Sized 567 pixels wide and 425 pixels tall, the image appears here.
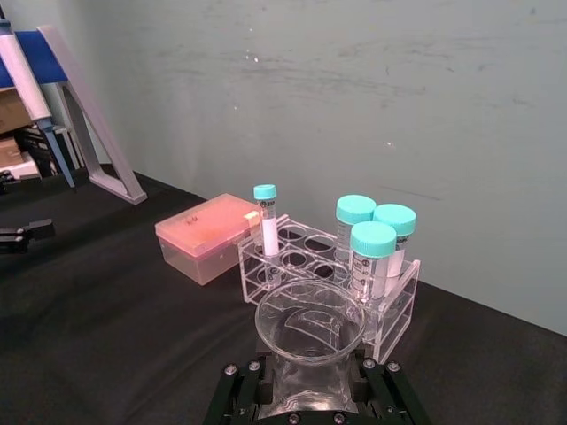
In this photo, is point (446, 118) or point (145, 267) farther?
point (446, 118)

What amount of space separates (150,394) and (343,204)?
0.749ft

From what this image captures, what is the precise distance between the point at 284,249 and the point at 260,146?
1.815 ft

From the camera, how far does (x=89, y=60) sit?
1227 millimetres

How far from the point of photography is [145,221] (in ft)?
1.77

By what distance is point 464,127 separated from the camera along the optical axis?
56.1 cm

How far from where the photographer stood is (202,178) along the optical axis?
1089mm

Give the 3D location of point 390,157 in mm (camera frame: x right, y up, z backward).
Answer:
(203, 107, -661)

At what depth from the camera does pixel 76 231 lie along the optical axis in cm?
52.7

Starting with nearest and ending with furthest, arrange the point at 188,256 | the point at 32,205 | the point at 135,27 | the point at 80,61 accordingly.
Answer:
1. the point at 188,256
2. the point at 32,205
3. the point at 135,27
4. the point at 80,61

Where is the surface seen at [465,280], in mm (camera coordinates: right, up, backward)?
(352, -130, -669)

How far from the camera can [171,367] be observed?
1.020 ft

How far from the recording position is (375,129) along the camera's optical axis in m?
0.66

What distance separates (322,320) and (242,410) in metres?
0.05

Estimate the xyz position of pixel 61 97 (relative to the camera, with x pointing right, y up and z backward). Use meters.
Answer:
(-0.367, 0.192, -0.573)

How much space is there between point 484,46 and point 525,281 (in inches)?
15.55

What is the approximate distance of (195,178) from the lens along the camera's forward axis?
3.657 feet

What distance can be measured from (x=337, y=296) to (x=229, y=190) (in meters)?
0.90

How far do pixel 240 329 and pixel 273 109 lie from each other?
0.57 meters

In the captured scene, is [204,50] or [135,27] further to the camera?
[135,27]

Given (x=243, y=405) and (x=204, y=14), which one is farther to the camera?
(x=204, y=14)

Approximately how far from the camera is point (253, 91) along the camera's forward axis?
0.81m

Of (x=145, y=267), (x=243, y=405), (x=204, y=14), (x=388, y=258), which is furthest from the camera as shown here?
(x=204, y=14)
